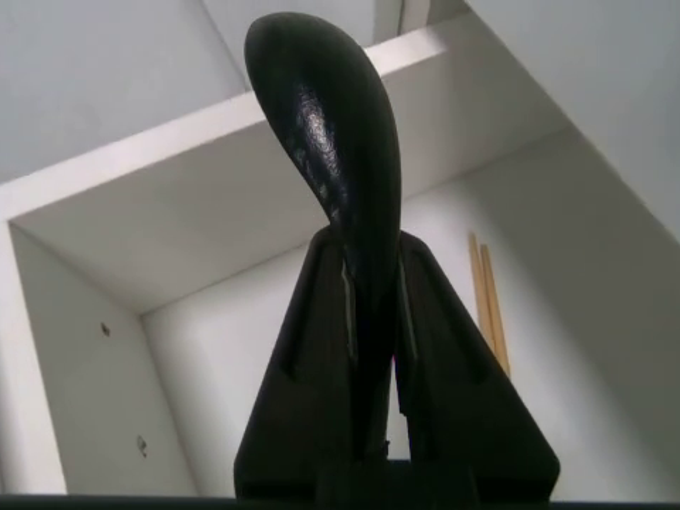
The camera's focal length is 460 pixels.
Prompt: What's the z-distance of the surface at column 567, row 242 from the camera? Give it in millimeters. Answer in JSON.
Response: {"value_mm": 340}

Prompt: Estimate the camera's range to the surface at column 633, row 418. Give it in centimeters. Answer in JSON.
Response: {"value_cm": 28.7}

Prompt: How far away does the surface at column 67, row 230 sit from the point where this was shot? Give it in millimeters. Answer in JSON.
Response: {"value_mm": 204}

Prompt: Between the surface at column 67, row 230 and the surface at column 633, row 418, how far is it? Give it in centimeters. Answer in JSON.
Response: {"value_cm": 33.3}

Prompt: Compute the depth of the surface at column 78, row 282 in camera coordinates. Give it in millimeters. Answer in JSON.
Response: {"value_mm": 232}

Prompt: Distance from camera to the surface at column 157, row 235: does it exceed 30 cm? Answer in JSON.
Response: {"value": false}

